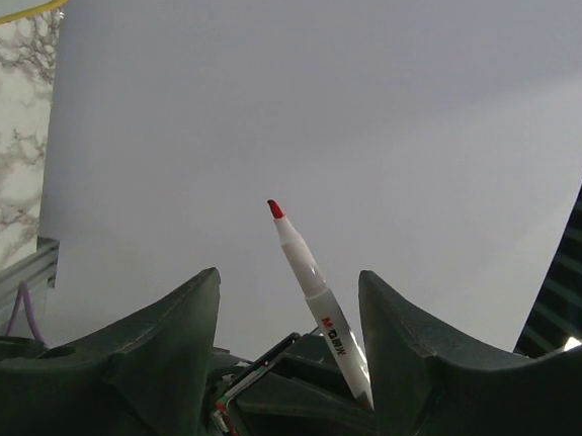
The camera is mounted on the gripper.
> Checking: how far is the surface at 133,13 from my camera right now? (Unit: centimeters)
I'd estimate 62.8 cm.
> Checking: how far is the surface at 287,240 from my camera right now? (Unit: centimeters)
I'd estimate 13.9 cm.
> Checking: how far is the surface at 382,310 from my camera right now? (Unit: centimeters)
I'd estimate 10.1 cm.
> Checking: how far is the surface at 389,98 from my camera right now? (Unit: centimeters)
I'd estimate 68.3 cm.
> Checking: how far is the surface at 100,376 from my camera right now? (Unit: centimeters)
I'd estimate 6.3 cm.
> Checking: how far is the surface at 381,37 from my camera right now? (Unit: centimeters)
I'd estimate 66.1 cm.
